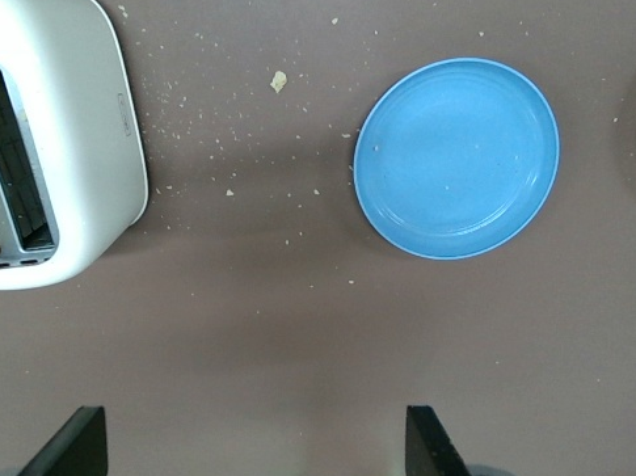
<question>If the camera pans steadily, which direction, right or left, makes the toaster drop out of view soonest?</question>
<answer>right</answer>
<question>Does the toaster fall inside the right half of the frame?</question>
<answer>no</answer>
